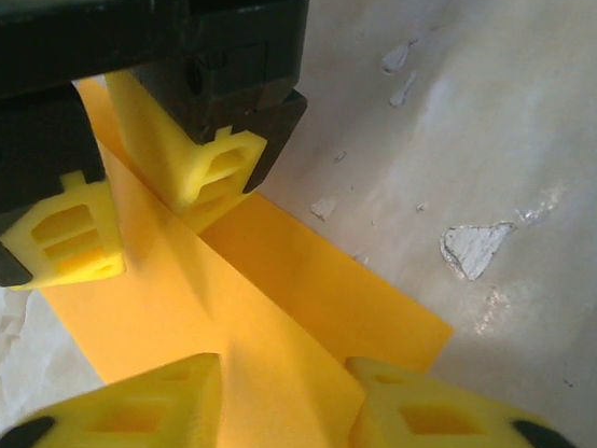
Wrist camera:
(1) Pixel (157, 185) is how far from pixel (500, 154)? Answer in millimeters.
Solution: 87 mm
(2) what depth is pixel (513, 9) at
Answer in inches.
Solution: 4.3 in
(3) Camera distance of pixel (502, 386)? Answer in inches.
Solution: 4.0 in
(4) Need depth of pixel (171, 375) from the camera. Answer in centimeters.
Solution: 7.9 cm
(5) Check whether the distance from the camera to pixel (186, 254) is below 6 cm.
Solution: No
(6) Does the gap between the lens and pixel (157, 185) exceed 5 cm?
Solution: Yes
